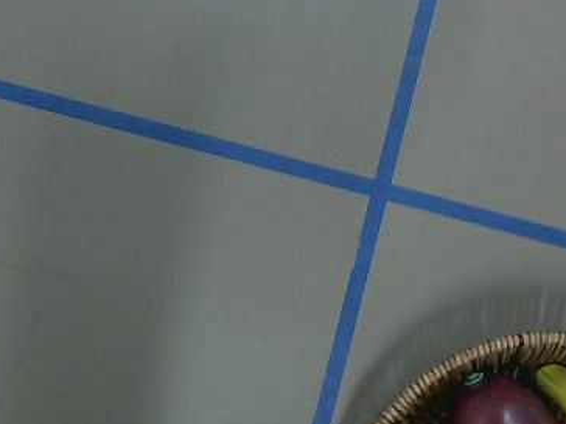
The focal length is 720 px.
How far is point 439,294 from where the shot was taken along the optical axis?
419mm

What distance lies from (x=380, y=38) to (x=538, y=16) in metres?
0.10

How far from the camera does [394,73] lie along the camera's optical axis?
16.41 inches

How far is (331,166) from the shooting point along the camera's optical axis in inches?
16.31

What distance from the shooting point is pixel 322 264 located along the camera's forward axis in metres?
0.41

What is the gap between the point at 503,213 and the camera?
0.42 meters

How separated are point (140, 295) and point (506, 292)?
21.0cm

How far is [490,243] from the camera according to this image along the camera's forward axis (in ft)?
1.38

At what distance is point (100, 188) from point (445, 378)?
0.21 metres

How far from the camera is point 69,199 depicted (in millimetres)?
403

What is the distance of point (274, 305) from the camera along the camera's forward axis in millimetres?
412

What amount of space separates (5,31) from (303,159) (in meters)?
0.18

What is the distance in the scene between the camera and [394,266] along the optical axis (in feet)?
1.37

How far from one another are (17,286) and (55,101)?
0.345ft

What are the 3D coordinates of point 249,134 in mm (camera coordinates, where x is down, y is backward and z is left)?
(-45, -410, 19)

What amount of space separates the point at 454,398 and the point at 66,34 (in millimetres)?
293

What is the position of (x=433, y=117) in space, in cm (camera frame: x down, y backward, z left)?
(-5.6, -41.8, -8.8)

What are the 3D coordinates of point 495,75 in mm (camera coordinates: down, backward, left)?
(-81, -421, -126)
